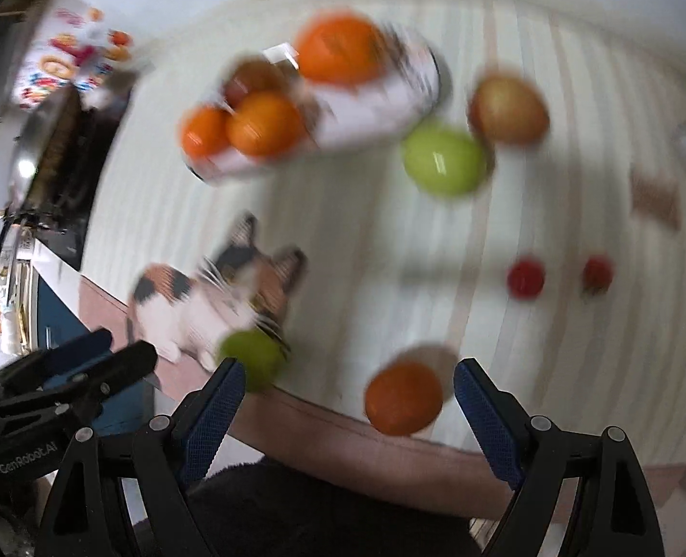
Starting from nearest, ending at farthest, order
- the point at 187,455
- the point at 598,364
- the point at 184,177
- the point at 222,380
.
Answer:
1. the point at 187,455
2. the point at 222,380
3. the point at 598,364
4. the point at 184,177

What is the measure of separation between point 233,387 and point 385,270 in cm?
15.8

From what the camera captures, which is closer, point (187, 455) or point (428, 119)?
point (187, 455)

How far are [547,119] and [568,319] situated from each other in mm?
154

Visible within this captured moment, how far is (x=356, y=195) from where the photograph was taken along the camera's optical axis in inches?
9.63

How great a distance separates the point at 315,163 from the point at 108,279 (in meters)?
0.397

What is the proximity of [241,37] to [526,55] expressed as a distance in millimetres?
393

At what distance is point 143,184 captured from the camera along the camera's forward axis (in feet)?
1.184

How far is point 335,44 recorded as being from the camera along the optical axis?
0.597 feet

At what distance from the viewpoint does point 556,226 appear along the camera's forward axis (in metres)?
0.188

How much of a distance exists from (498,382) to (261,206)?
261 mm

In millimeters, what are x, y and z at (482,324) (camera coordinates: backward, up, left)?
(-205, -34, -105)

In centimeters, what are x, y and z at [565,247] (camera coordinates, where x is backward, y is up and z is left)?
(-18.4, 2.5, -17.4)

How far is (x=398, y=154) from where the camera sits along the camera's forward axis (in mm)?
235

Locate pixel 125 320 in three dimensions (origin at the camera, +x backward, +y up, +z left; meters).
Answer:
(-0.353, -0.061, 0.324)

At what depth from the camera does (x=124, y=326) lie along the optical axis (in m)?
0.355

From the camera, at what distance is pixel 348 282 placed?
242 millimetres

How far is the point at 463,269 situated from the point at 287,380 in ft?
0.582

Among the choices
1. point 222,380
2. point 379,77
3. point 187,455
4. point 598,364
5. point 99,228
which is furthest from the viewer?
point 99,228

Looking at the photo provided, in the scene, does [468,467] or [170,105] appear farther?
[170,105]

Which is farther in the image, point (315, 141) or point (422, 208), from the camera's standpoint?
point (315, 141)

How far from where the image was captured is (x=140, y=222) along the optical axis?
1.160ft

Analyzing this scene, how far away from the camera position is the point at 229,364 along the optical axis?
0.345ft
